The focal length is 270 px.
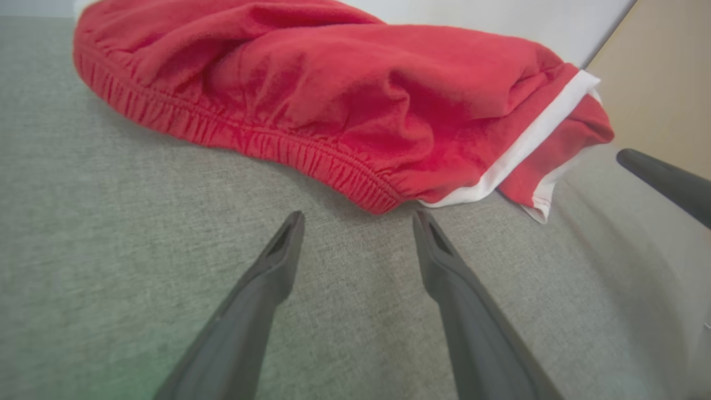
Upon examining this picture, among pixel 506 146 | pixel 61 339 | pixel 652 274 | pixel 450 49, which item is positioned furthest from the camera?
pixel 652 274

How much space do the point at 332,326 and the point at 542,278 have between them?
130 millimetres

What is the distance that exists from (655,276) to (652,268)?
1.1 cm

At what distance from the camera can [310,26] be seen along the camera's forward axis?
125mm

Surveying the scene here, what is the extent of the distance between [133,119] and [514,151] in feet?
0.659

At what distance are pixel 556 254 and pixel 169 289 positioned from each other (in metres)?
0.210

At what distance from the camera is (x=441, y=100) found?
0.128 metres

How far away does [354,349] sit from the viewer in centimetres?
9.7

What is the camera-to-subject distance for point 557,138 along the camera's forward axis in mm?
173

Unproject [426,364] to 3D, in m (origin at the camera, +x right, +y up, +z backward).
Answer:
(0.027, -0.058, -0.104)

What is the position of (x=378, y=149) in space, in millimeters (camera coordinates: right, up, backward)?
(10, 29, -122)

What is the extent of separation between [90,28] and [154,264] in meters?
0.110

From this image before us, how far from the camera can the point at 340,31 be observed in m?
0.124

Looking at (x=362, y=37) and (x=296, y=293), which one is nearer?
(x=296, y=293)

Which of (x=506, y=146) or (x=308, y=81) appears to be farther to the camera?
(x=506, y=146)

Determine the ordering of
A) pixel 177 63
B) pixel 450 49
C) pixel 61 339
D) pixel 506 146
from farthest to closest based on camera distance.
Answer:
pixel 506 146
pixel 450 49
pixel 177 63
pixel 61 339

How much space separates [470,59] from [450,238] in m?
0.093

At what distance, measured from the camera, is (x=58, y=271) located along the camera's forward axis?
0.261ft

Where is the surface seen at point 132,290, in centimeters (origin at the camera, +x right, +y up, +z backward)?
(-7.1, -2.5, -8.4)

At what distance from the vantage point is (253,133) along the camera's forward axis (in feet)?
0.418

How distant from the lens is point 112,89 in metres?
0.110

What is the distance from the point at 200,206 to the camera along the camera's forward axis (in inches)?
4.28

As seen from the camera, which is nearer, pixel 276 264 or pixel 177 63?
pixel 276 264
